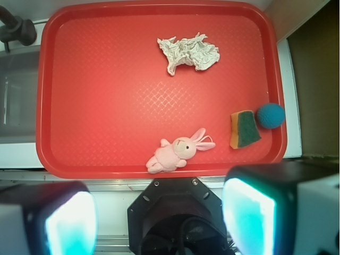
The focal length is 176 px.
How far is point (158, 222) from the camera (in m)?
0.195
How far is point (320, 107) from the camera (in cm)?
25.7
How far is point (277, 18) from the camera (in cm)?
28.3
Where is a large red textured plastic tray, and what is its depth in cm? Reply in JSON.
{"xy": [95, 79], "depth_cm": 29.4}
